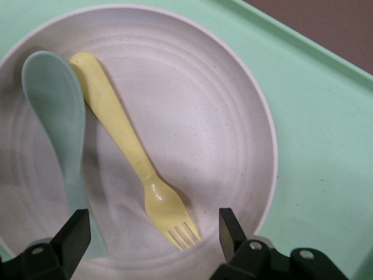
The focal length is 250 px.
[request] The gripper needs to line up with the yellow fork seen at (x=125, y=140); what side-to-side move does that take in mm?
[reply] Left: 20 mm
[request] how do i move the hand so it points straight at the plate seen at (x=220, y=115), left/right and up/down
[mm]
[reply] Right: 47 mm, then up: 67 mm
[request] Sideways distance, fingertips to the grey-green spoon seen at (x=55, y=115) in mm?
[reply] Left: 65 mm
